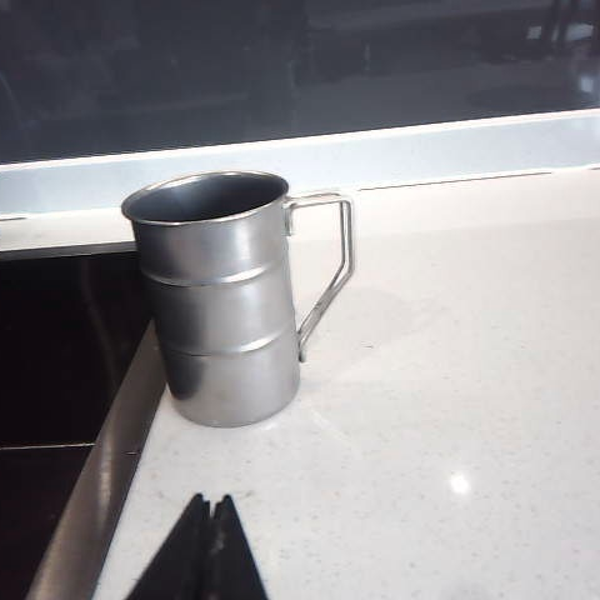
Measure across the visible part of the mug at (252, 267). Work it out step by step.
True span ≈ 11.9 cm
Endpoints: (227, 171), (288, 402)
Span in pixels = √((288 - 227)² + (402 - 171)²) = 239 px
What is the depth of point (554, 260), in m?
0.40
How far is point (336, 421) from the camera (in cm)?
26.9
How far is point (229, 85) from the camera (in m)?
0.56
